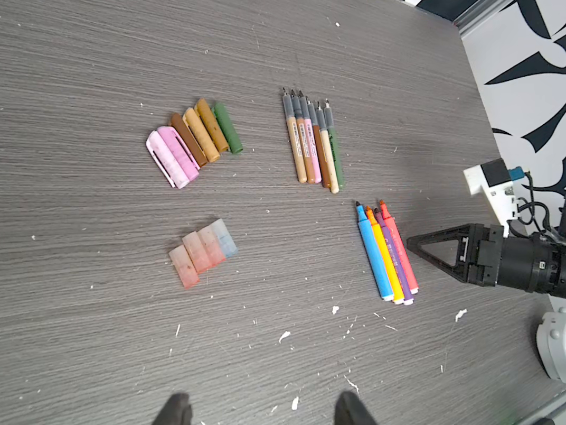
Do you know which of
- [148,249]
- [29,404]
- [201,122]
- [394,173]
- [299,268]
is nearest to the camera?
[29,404]

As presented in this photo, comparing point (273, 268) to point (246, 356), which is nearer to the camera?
point (246, 356)

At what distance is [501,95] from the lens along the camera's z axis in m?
0.82

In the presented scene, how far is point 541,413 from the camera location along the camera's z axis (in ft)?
1.90

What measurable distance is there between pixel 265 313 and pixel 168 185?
158 millimetres

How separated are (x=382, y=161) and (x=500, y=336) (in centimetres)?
32.0

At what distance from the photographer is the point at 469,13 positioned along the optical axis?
0.85m

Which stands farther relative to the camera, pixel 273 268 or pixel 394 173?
pixel 394 173

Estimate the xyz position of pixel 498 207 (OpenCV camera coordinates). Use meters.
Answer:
(0.259, -0.005, 0.449)

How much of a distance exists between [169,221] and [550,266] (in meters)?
0.42

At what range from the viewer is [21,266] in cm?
26.3

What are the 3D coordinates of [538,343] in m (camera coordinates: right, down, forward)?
(0.416, 0.201, 0.609)

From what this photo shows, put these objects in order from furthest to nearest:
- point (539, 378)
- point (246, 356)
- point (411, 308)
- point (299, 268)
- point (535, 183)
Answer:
point (535, 183) > point (539, 378) > point (411, 308) > point (299, 268) > point (246, 356)

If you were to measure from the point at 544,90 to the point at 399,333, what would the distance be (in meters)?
0.61

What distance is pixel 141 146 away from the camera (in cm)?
34.4

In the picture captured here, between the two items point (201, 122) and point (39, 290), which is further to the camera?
point (201, 122)

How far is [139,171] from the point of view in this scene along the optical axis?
1.102 ft

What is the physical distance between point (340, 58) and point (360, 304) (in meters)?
0.35

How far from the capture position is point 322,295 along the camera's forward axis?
41.4cm

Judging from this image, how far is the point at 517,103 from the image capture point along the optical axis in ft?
2.62

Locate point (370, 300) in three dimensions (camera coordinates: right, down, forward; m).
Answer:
(0.109, 0.103, 0.452)

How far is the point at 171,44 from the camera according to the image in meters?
0.40

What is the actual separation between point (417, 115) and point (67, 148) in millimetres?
549
